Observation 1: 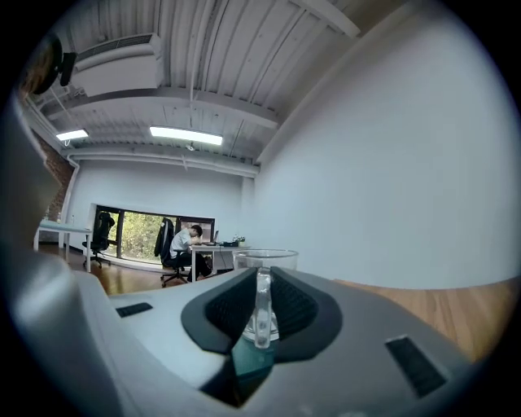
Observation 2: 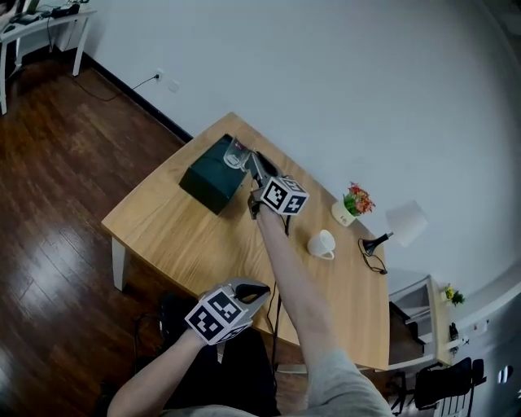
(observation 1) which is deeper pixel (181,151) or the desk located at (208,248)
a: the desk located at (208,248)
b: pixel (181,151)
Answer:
b: pixel (181,151)
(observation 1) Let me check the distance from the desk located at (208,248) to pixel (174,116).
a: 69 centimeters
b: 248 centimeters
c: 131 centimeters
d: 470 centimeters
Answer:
b: 248 centimeters
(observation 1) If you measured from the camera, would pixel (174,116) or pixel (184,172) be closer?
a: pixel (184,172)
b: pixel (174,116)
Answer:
b: pixel (174,116)
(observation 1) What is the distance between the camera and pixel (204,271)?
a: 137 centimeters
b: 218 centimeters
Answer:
b: 218 centimeters
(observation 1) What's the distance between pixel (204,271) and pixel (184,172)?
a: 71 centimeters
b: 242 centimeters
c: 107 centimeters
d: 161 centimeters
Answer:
b: 242 centimeters
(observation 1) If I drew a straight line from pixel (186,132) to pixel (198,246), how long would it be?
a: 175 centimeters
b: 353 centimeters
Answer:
a: 175 centimeters
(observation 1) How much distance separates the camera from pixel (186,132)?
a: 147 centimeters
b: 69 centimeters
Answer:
a: 147 centimeters
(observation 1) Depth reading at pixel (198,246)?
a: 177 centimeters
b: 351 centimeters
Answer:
a: 177 centimeters
